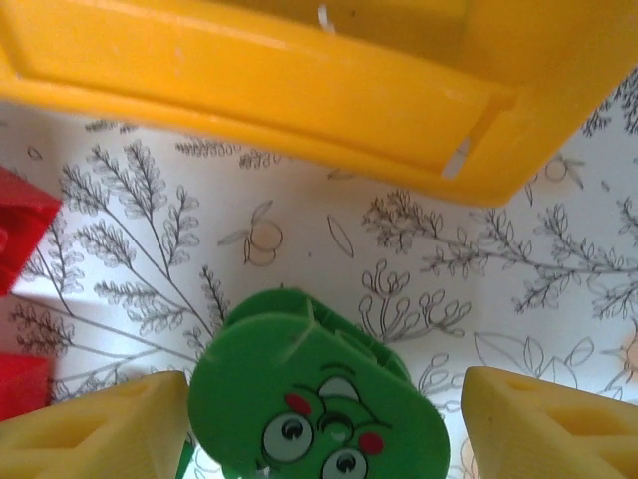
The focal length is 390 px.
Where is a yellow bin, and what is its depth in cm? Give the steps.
Location: (248, 75)
Endpoints: (28, 103), (599, 103)
Span in the image = 599 - 28 = 571 px
Physical span: about 10.9 cm
Depth = focal length * physical span / span in the image = 390 * 10.9 / 571 = 7.4 cm
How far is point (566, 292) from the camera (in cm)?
12.2
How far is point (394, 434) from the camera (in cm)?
8.4
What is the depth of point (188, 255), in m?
0.113
